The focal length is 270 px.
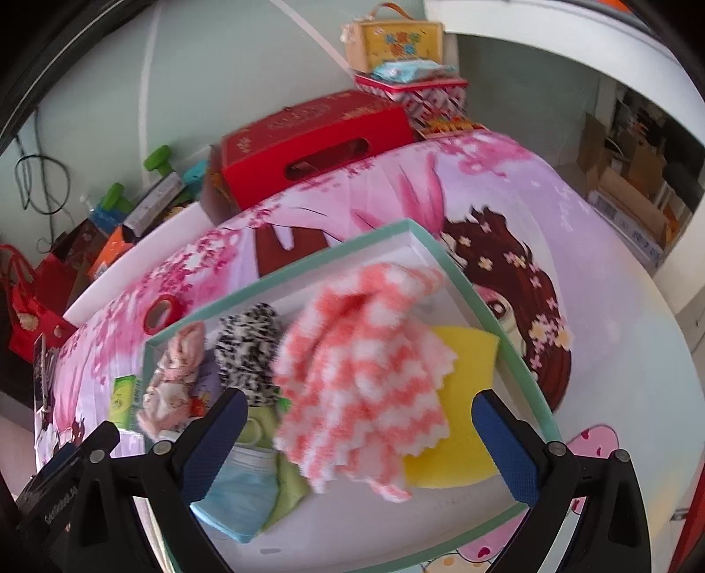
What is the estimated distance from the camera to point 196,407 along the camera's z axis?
0.580 feet

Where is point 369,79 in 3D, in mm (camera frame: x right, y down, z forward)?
(26, -498, 422)

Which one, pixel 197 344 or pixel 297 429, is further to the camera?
pixel 197 344

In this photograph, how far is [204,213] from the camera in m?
0.335

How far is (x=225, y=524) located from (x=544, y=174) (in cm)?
49.1

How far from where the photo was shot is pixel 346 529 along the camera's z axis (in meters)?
0.135

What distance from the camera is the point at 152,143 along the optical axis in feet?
1.326

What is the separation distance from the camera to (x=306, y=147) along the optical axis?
37.3cm

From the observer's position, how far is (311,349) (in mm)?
144

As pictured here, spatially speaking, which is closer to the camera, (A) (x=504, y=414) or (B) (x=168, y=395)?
(A) (x=504, y=414)

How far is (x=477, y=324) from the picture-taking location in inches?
7.14

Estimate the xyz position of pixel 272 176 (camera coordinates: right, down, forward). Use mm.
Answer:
(-134, -216, 380)

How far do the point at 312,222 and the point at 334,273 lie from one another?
0.286 ft

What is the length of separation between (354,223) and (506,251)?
0.155m

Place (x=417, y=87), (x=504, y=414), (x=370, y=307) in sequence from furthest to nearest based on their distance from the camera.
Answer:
1. (x=417, y=87)
2. (x=370, y=307)
3. (x=504, y=414)

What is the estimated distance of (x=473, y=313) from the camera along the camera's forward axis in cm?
18.4

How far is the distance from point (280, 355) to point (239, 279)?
16.0 centimetres
